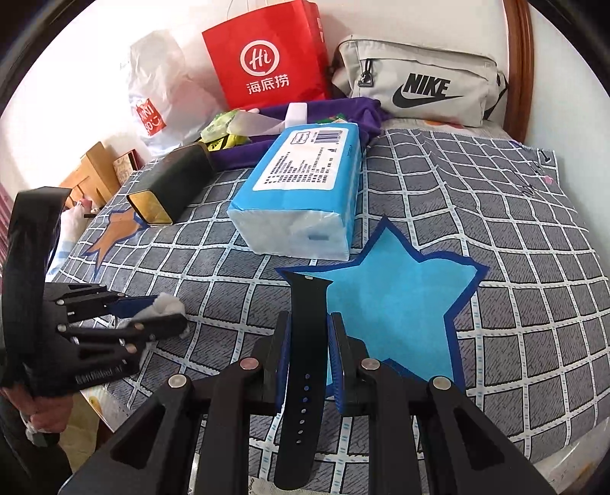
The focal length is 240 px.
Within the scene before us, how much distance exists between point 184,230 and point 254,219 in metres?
0.137

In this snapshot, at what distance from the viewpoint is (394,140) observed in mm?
301

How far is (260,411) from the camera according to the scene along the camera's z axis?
6.3cm

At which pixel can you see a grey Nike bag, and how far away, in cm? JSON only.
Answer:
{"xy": [416, 80], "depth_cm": 30.1}

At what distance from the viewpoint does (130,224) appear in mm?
303

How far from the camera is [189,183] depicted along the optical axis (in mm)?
283

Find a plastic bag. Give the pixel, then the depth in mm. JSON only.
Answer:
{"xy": [160, 88], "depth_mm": 321}

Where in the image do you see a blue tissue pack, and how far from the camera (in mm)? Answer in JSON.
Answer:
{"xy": [301, 190], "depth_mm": 162}

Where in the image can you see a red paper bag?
(267, 53)

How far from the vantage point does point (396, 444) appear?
4.0 centimetres

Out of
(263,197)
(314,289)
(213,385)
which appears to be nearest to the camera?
(213,385)

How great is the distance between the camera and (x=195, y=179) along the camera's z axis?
29.3 cm

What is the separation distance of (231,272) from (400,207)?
0.170 meters

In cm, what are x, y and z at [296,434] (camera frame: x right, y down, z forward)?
(-0.5, 7.0, 7.5)

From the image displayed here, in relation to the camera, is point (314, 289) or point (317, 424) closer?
point (317, 424)

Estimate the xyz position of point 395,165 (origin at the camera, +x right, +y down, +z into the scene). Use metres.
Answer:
(0.106, -0.115, 0.260)

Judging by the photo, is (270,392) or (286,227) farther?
(286,227)

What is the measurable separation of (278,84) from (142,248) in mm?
400

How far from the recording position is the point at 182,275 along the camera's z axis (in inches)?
8.23

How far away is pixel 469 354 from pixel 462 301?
0.038 metres

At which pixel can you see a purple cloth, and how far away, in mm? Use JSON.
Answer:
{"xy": [239, 157], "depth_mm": 305}

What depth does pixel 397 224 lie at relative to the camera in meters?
0.202

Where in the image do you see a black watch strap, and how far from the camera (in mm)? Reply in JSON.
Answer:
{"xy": [307, 343], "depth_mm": 100}
